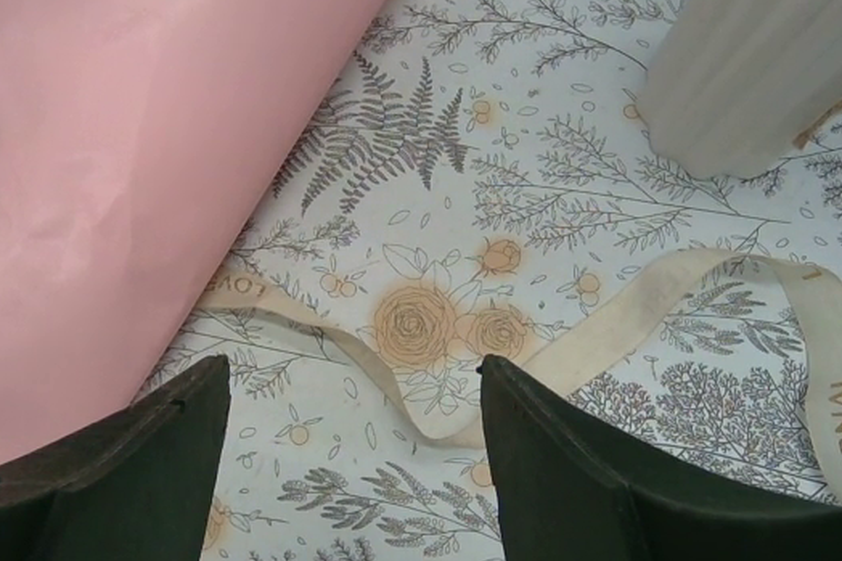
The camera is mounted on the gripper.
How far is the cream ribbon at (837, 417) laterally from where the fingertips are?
right by 21.0 centimeters
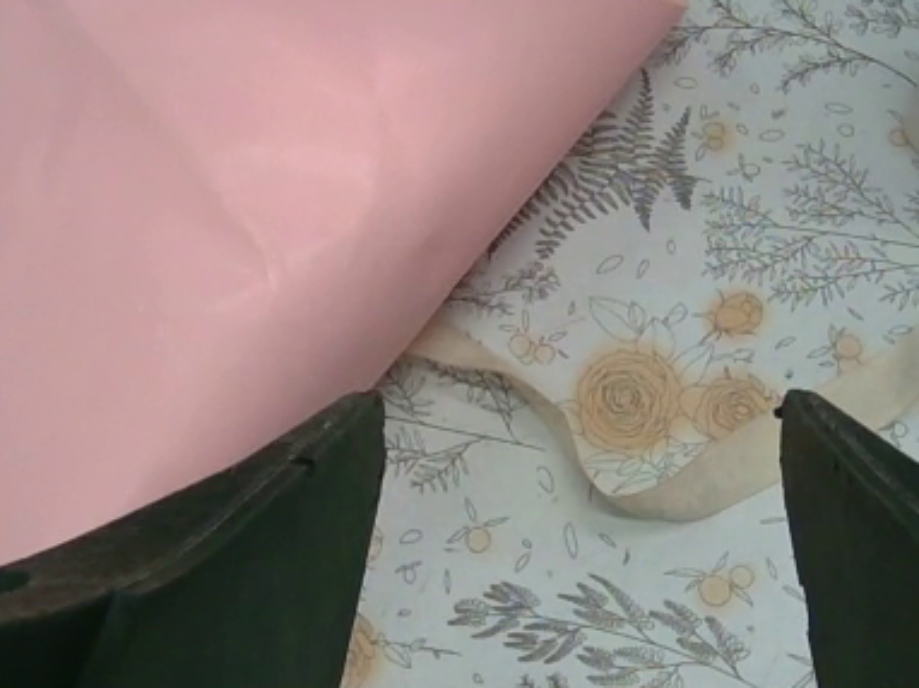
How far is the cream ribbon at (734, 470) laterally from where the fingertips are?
right by 5.6 centimeters
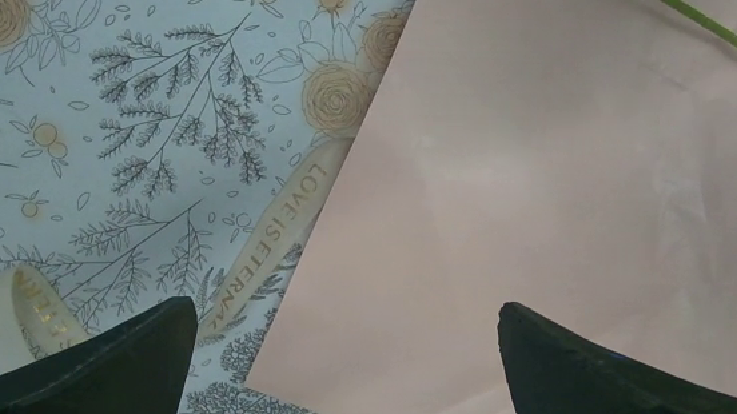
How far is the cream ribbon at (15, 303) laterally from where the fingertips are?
left by 17.9 centimeters
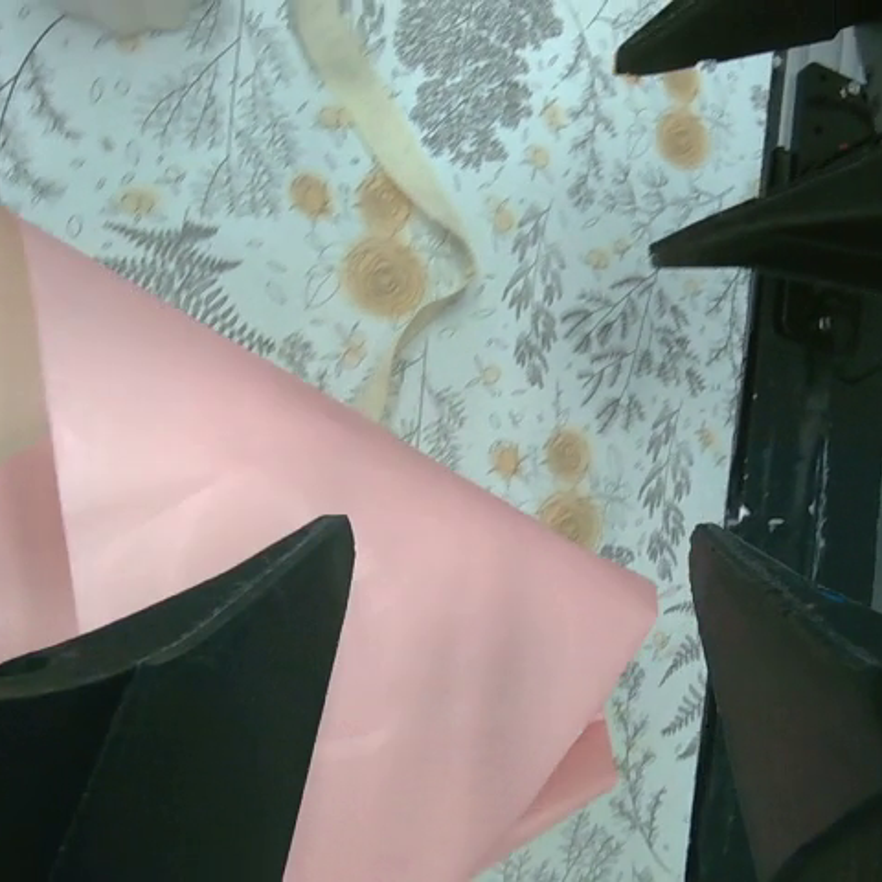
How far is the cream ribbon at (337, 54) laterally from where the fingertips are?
left by 9.8 centimeters
